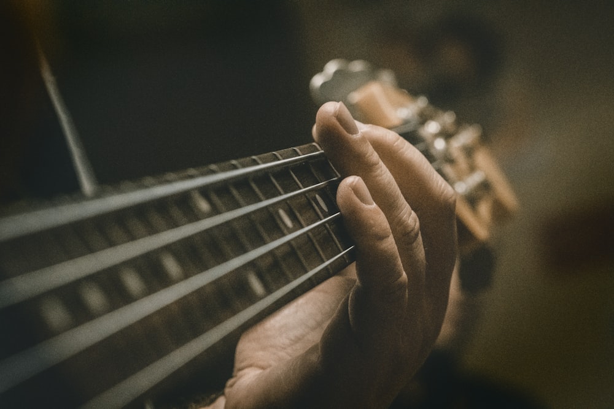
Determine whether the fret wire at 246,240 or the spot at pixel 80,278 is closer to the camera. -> the spot at pixel 80,278
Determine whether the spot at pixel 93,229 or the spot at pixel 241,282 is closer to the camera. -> the spot at pixel 93,229
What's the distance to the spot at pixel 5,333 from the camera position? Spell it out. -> four inches
